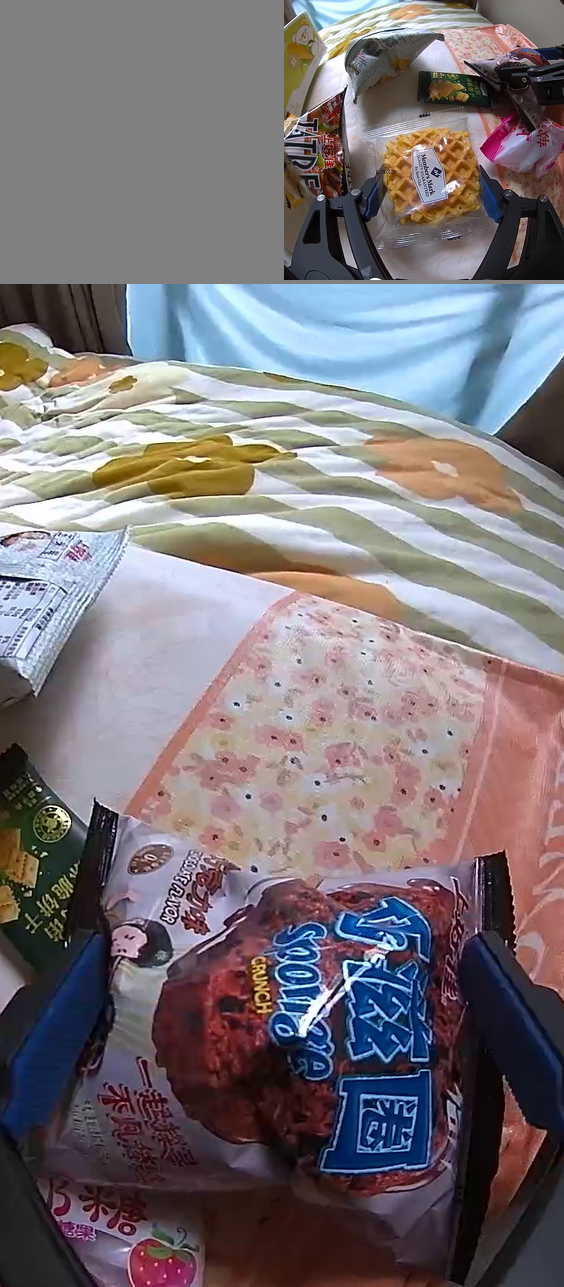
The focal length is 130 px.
Along the camera's viewing axis, the green cracker pack at (x=454, y=90) is 15 cm out.
The camera sees the spot at pixel (x=335, y=91) at a depth of 17 cm.
The grey-white bag at (x=381, y=58) sits 13 cm from the camera.
The scene depth at the spot at pixel (x=475, y=236) is 11 cm.
